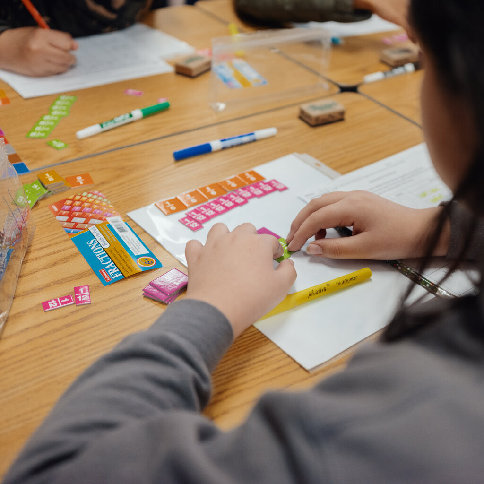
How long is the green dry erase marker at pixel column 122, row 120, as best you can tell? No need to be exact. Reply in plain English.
Approximately 5 in.

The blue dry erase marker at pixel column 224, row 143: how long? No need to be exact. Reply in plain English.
Somewhere around 5 in.

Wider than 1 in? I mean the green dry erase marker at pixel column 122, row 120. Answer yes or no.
No

